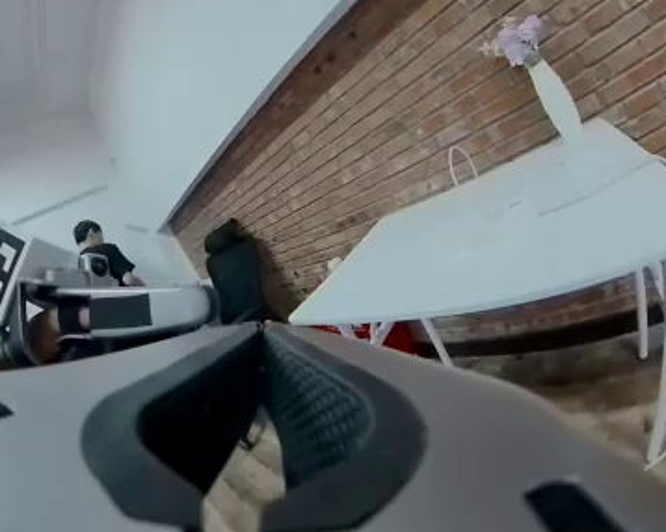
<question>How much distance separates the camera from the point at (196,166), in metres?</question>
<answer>about 1.430 metres</answer>
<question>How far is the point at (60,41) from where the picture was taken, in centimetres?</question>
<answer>about 107.4 centimetres</answer>
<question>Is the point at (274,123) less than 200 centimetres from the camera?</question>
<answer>yes</answer>
